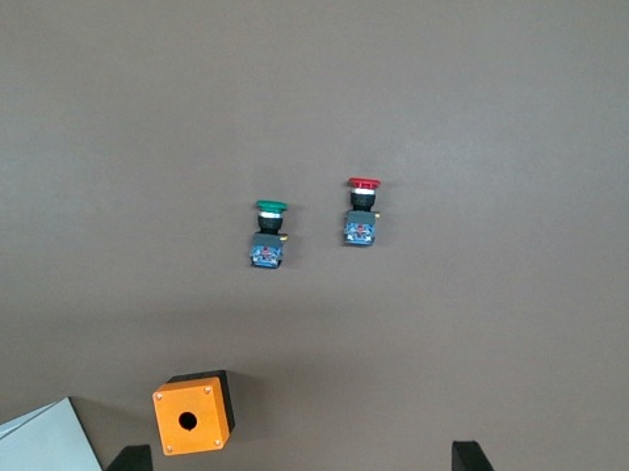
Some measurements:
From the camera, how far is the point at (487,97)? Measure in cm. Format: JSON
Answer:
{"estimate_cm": 60.6}
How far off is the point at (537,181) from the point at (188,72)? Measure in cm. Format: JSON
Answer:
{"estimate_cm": 44.3}
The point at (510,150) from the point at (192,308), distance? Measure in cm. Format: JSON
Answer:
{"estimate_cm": 43.8}
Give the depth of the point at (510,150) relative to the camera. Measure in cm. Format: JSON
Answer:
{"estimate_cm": 60.7}
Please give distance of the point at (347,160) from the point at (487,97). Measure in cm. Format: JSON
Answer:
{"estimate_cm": 18.3}
